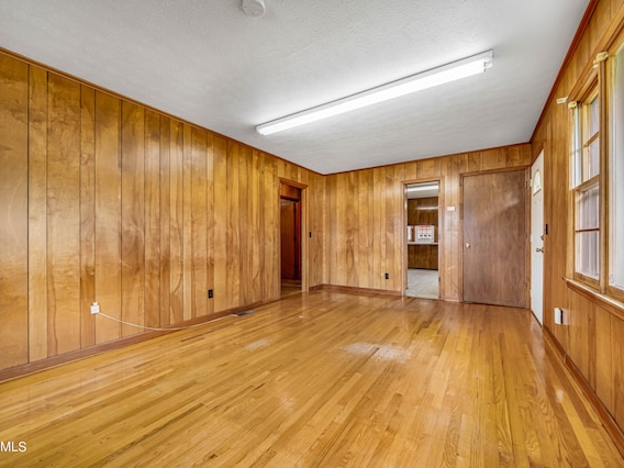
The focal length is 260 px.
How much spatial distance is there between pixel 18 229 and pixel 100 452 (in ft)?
6.32

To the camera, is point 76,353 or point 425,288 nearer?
point 76,353

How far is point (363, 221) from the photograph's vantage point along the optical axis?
551 centimetres

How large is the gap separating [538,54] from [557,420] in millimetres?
2624

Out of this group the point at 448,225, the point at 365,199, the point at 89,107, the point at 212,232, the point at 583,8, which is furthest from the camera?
the point at 365,199

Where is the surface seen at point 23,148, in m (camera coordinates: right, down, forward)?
(-2.38, -0.71, 2.25)

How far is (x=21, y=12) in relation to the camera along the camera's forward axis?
1.74m

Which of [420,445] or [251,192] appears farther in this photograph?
[251,192]

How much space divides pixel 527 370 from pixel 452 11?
2728mm

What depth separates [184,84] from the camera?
2538 mm

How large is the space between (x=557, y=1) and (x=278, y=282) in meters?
4.53

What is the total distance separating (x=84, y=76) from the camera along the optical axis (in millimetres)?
2447

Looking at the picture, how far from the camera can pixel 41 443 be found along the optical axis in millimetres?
1471

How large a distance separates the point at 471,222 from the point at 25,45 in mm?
5579

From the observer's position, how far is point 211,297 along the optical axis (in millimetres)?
3660

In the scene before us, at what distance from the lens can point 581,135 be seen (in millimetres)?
1977

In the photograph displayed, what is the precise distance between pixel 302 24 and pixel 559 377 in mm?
3239

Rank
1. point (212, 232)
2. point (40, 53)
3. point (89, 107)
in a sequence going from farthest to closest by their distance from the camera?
1. point (212, 232)
2. point (89, 107)
3. point (40, 53)

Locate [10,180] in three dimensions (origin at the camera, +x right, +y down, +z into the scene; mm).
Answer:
(-2413, -430, 2190)

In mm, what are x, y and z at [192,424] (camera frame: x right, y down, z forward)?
(-699, 1128, 1574)

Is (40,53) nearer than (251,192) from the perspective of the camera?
Yes

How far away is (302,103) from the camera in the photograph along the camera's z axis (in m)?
2.86

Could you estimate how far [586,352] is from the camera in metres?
1.77
